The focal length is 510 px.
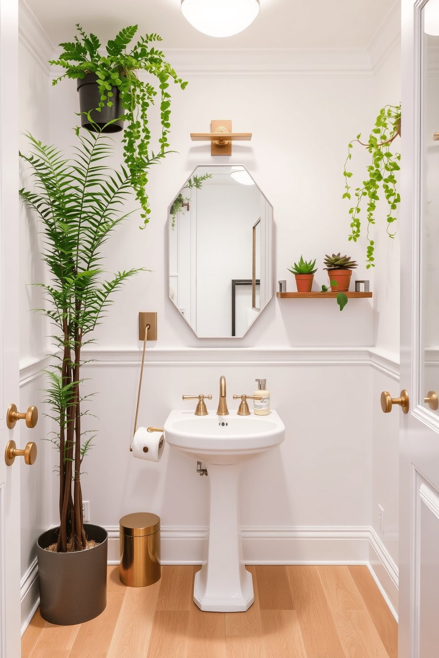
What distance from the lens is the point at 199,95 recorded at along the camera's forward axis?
2375mm

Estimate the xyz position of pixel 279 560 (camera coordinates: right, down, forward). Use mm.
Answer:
(283, 1102, 2443)

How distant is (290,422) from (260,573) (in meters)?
0.70

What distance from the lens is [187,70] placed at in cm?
235

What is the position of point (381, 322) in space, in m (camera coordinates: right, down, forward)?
(0.73, -0.03, 2.32)

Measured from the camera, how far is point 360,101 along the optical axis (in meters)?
2.38

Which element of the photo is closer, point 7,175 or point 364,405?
point 7,175

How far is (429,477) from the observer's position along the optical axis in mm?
1108

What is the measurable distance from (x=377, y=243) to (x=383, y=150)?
0.41 m

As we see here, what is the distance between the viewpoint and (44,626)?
1982 millimetres

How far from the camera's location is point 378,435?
7.61 feet

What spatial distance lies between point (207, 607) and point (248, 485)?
0.57 meters

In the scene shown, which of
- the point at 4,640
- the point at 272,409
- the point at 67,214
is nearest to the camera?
the point at 4,640

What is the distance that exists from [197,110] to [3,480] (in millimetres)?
1883

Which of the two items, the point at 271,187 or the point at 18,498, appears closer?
the point at 18,498

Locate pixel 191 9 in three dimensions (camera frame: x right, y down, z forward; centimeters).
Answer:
(-10, -116, 186)

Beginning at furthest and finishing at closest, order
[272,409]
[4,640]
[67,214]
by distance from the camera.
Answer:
1. [272,409]
2. [67,214]
3. [4,640]

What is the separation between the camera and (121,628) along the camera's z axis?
77.1 inches

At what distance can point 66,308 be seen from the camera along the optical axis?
6.57 feet

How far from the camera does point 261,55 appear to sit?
2.34m

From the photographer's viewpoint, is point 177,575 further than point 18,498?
Yes

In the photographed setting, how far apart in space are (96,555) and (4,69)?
5.56ft

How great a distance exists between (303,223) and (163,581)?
1.75 m
